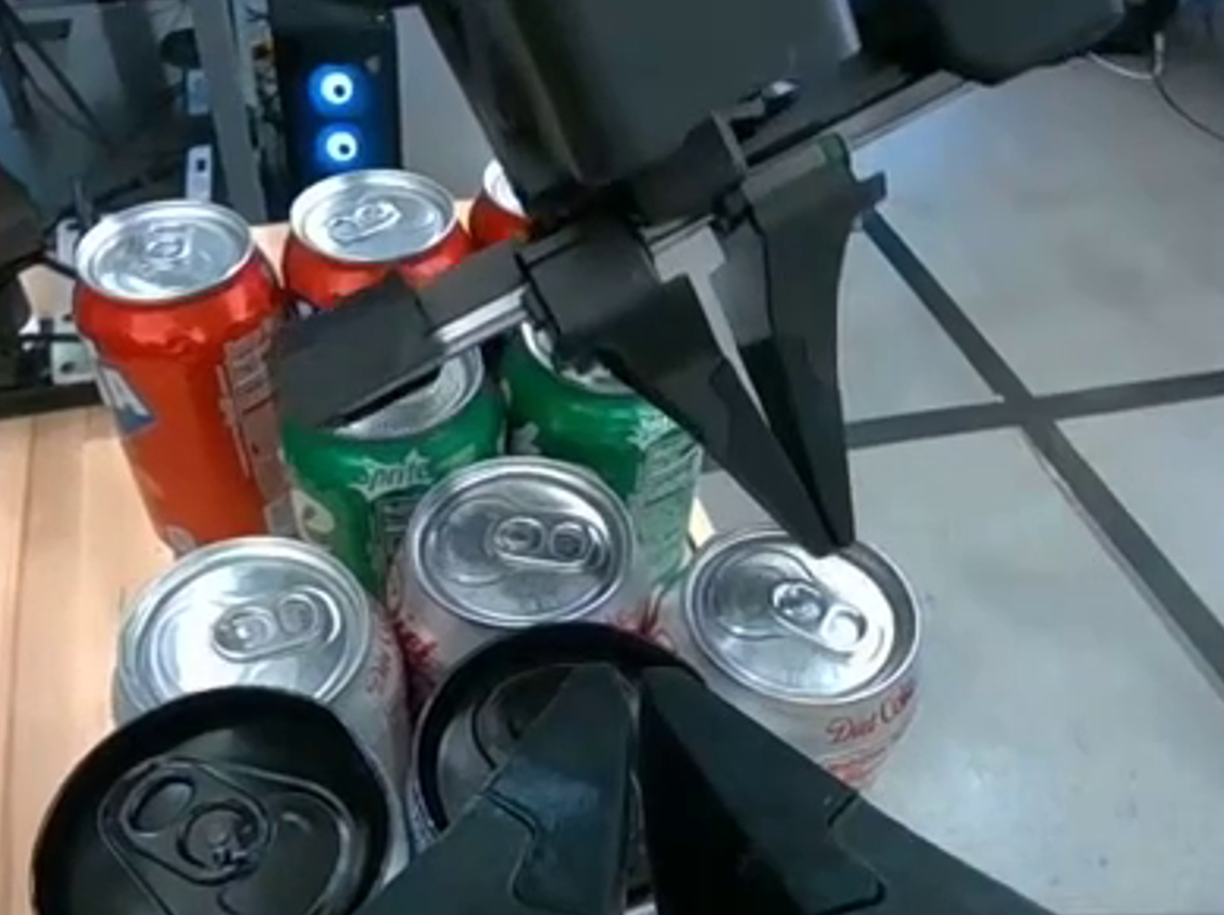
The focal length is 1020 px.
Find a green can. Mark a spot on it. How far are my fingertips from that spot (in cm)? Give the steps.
Where the fingertips would meet: pixel (652, 718), depth ≈ 10.9 cm
Green can: pixel (366, 463), depth ≈ 27.0 cm
Forward = object depth − fingertip depth = 27.0 − 10.9 = 16.1 cm
Right of the fingertips ≈ -6.0 cm
Down from the fingertips ≈ -4.0 cm
Straight-line distance = √(forward² + right² + down²) = √(16.1² + (-6.0)² + (-4.0)²) = 17.6 cm
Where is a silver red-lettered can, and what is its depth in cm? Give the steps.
Pixel: (794, 627)
Edge pixels: (696, 554), (914, 702)
Size in pixels = √((914 − 696)² + (702 − 554)²) = 263 px
Physical size ≈ 6.1 cm
Distance = focal length × physical size / size in pixels = 1020 × 6.1 / 263 = 23.7 cm
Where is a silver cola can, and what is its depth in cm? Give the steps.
Pixel: (520, 558)
Edge pixels: (387, 602), (630, 524)
Size in pixels = √((630 − 387)² + (602 − 524)²) = 255 px
Physical size ≈ 6.2 cm
Distance = focal length × physical size / size in pixels = 1020 × 6.2 / 255 = 24.8 cm
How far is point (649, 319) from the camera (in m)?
0.21
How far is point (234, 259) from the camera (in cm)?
32.3
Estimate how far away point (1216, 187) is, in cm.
263.9
